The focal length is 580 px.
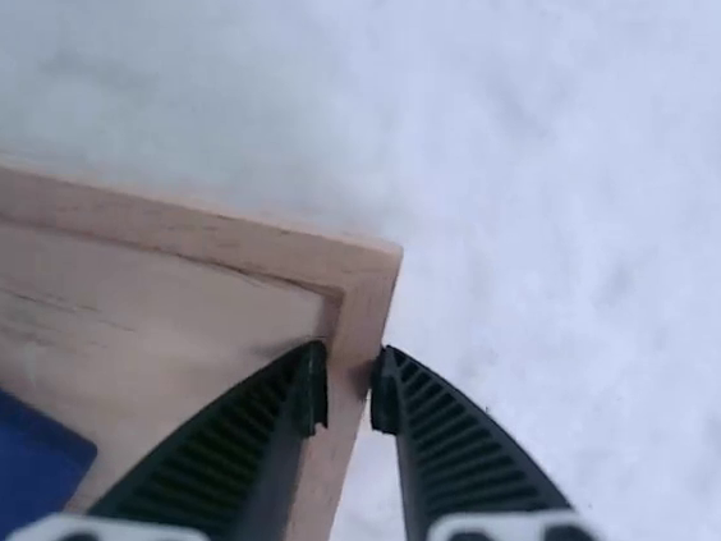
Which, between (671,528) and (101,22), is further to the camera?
(671,528)

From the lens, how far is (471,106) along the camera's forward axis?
117 millimetres

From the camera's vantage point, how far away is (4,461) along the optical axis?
0.438 feet

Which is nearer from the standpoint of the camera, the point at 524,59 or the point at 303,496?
the point at 524,59

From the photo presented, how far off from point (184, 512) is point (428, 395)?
47 millimetres

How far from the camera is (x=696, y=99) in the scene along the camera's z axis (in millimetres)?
116

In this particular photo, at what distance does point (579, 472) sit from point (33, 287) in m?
0.135

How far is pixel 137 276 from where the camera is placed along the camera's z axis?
12.7 cm

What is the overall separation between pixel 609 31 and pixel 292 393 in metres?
0.091

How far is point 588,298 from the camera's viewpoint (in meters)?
0.129

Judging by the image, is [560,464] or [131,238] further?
[560,464]

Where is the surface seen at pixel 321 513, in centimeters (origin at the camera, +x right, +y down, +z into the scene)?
(-0.9, 5.9, 14.1)

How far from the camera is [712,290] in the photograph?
0.128 metres

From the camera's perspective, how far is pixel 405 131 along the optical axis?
0.119 m

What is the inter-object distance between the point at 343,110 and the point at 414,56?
0.017m

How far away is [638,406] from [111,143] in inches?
5.16

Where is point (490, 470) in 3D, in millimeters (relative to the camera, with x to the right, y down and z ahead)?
(20, 30, 90)

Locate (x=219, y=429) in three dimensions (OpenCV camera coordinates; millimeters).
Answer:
(-24, 27, 98)

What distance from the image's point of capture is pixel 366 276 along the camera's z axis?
121mm

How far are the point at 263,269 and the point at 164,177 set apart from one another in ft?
0.096

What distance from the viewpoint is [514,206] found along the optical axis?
0.123 metres
